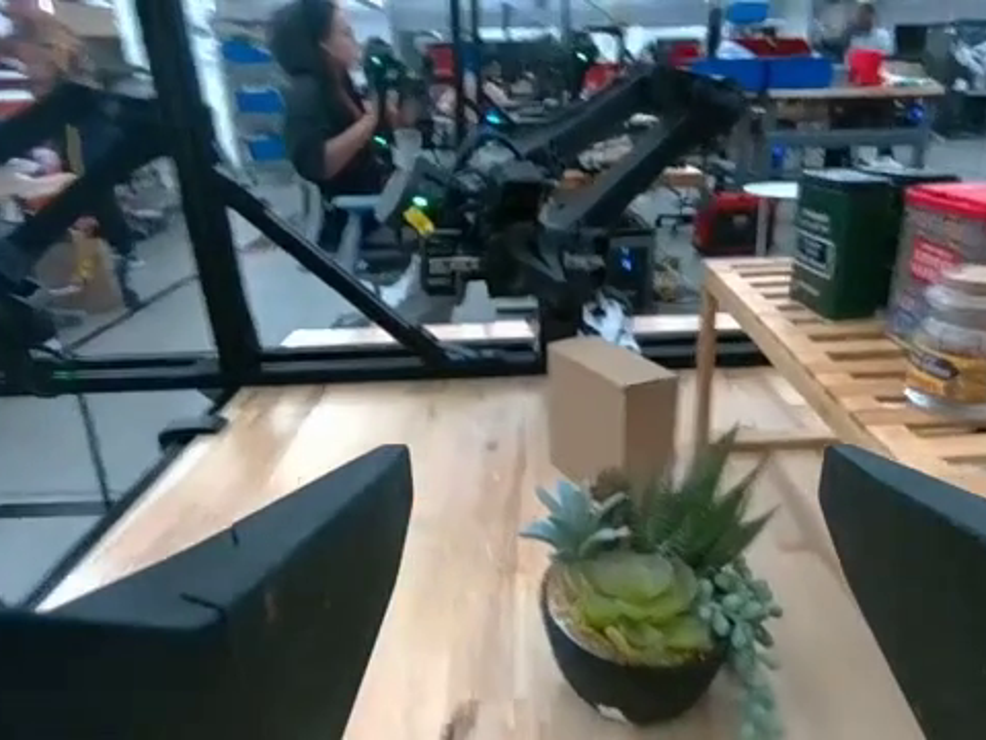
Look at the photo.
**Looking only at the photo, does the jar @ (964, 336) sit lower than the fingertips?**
no

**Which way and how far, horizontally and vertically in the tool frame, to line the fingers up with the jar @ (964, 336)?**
156 millimeters to the right, then 26 millimeters down

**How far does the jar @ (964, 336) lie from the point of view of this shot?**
270 millimeters

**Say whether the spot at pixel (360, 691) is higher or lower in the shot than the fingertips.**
lower

